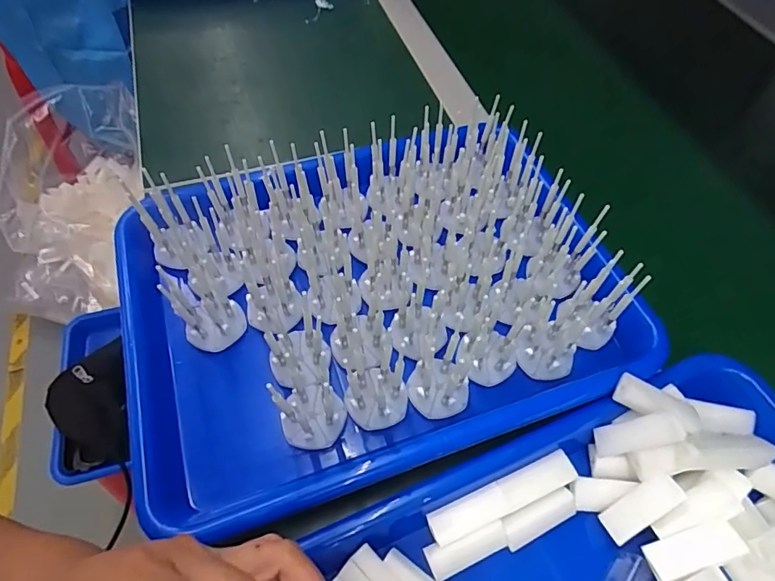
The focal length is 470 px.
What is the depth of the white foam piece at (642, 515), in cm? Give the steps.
Opposite edges: (606, 531), (675, 482)
True size ~ 4.7 cm
Apparent size = sqrt((675 - 606)**2 + (531 - 482)**2) = 85 px
Depth = focal length * true size / apparent size = 470 * 4.7 / 85 = 26.0 cm
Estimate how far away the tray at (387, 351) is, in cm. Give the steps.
Opposite edges: (129, 424), (642, 264)
True size ~ 36.2 cm
Apparent size = sqrt((642 - 129)**2 + (424 - 264)**2) = 537 px
Depth = focal length * true size / apparent size = 470 * 36.2 / 537 = 31.7 cm
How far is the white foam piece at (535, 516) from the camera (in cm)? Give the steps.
Opposite edges: (506, 536), (574, 500)
True size ~ 4.4 cm
Apparent size = sqrt((574 - 506)**2 + (536 - 500)**2) = 77 px
Depth = focal length * true size / apparent size = 470 * 4.4 / 77 = 26.9 cm
